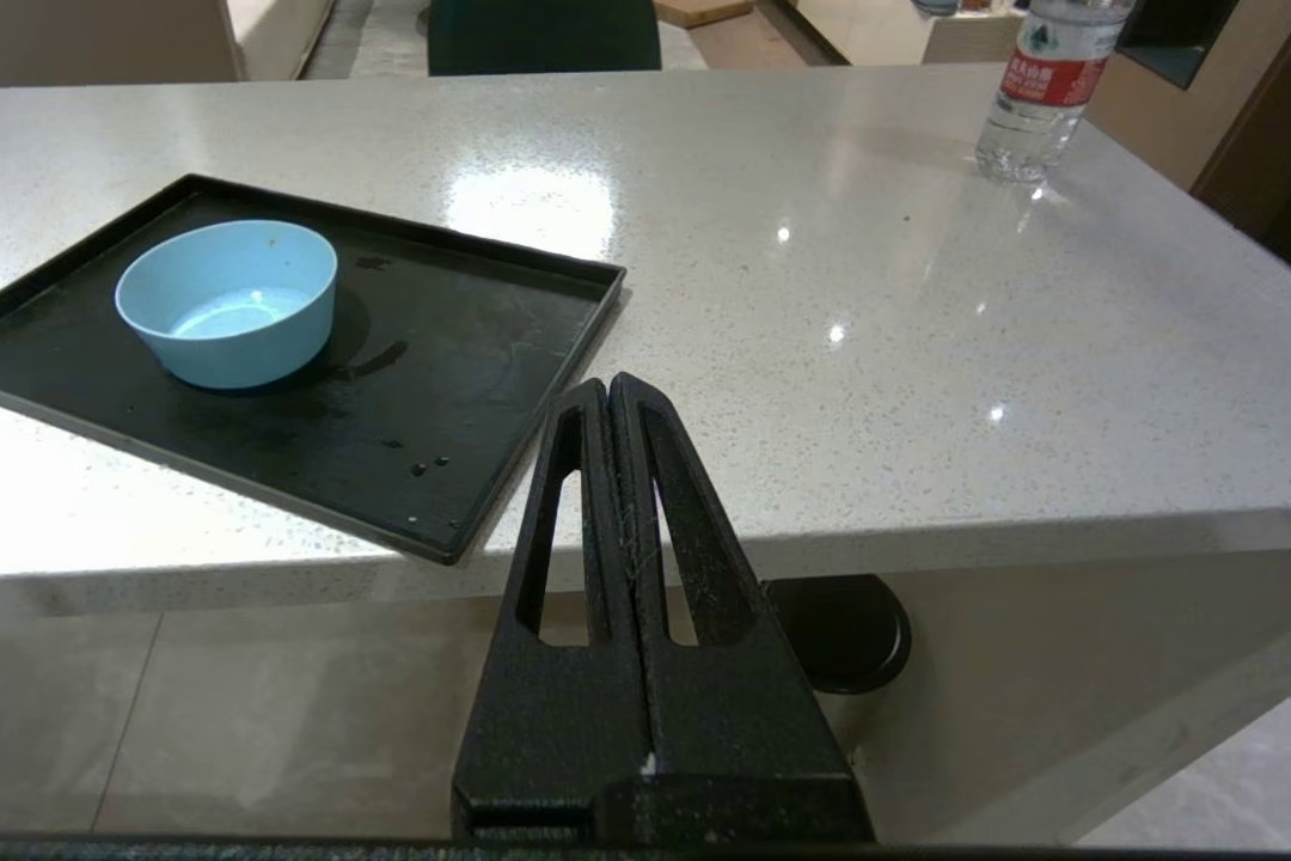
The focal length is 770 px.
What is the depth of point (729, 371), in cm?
45.2
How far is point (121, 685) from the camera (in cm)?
122.5
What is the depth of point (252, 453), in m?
0.397
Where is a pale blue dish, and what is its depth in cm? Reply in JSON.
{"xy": [224, 294], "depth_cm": 48.8}
